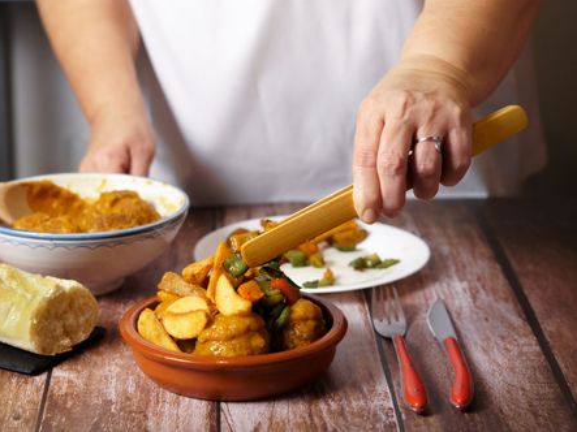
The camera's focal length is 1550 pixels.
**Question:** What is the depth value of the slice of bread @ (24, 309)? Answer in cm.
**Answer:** 118.2

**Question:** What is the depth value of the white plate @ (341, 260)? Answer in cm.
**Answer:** 139.5

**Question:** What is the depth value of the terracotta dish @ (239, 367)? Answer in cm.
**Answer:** 109.2

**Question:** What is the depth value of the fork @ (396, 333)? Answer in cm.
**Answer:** 122.7

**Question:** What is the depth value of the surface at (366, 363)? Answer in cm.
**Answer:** 118.2

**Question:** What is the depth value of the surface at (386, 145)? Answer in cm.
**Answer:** 115.3

